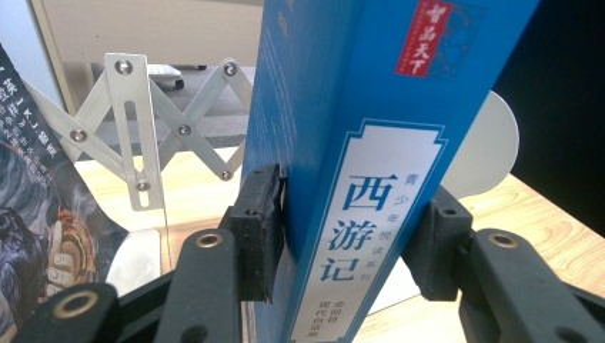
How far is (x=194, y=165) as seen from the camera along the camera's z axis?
362mm

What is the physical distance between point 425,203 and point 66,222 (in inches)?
8.69

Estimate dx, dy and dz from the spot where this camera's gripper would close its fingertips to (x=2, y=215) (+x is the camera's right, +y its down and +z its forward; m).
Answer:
(-0.154, 0.013, 0.034)

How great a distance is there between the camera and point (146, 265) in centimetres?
24.9

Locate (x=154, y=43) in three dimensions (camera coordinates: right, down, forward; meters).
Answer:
(-0.596, -0.512, 1.232)

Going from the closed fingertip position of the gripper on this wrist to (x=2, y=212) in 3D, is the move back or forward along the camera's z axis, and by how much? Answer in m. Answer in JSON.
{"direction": "forward", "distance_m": 0.034}

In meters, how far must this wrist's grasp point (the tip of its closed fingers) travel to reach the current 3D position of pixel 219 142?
1.45

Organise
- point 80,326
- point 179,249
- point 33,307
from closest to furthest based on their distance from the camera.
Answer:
point 80,326 < point 33,307 < point 179,249

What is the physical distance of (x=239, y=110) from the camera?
176.0 centimetres

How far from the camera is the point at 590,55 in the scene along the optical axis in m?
0.89

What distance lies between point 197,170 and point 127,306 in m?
0.31

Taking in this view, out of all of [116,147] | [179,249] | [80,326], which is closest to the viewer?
[80,326]

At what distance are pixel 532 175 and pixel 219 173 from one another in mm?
1142

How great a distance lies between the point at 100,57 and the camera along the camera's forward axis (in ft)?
3.90

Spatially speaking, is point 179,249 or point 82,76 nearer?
point 179,249

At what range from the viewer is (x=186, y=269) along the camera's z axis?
0.06m

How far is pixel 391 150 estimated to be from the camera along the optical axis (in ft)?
0.21

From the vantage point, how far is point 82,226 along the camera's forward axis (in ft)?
0.70

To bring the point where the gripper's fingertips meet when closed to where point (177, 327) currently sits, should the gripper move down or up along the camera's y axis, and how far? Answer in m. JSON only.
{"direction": "down", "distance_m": 0.017}

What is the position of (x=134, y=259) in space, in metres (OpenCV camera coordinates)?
(-0.137, 0.071, 0.250)

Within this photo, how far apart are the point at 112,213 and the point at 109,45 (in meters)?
1.18

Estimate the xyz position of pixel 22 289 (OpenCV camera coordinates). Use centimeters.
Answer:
(-13.9, 5.8, 15.2)

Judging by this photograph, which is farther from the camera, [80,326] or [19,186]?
[19,186]

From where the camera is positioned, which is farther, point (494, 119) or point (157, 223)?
point (157, 223)

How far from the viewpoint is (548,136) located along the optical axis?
38.92 inches

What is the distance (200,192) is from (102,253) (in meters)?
0.11

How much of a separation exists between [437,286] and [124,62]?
21.2 cm
